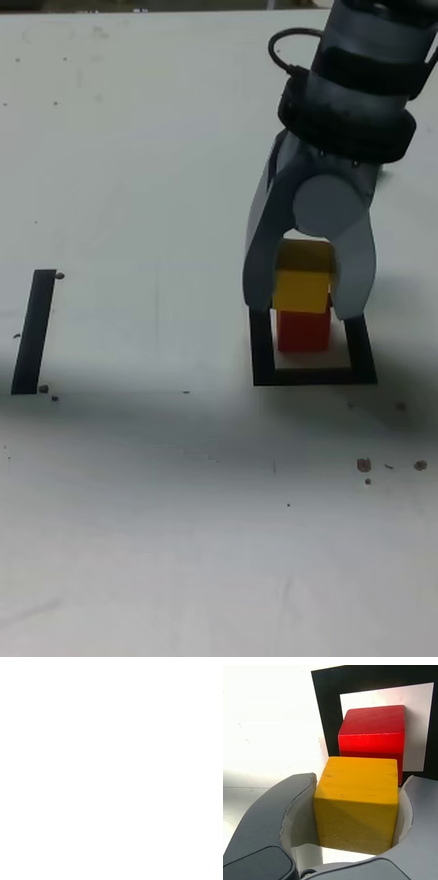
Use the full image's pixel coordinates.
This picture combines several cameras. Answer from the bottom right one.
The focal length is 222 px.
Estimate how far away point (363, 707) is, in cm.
16.1
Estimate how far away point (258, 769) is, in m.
0.235
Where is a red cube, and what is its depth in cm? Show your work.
Pixel: (373, 728)
Edges: (338, 740), (404, 745)
Size in pixels = sqrt((404 - 338)^2 + (745 - 740)^2) = 66 px
True size: about 3.9 cm
Distance from the camera = focal length * true size / size in pixels = 222 * 3.9 / 66 = 13.1 cm
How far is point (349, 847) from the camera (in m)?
0.118
